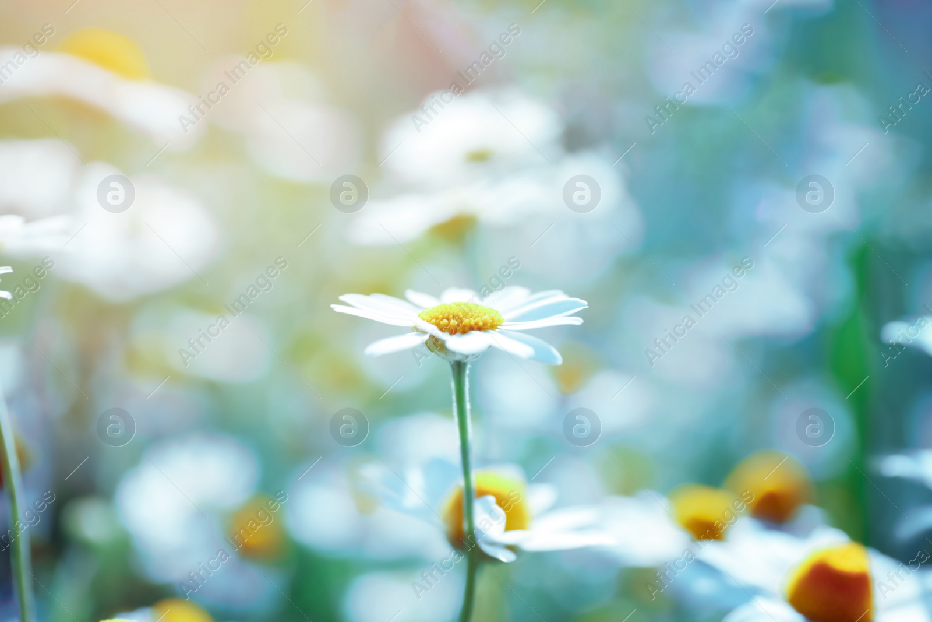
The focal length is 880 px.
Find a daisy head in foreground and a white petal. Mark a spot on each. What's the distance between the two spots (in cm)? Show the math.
Daisy head in foreground: at (467, 322), depth ≈ 13.0 cm
White petal: at (566, 541), depth ≈ 12.4 cm
Gap in the image plane ≈ 3.4 cm
Depth gap = 13.0 - 12.4 = 0.6 cm
Straight-line distance = sqrt(gap in the image plane^2 + depth gap^2) = sqrt(3.4^2 + 0.6^2) = 3.5 cm
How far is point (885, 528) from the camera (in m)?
0.193
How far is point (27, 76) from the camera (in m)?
0.192
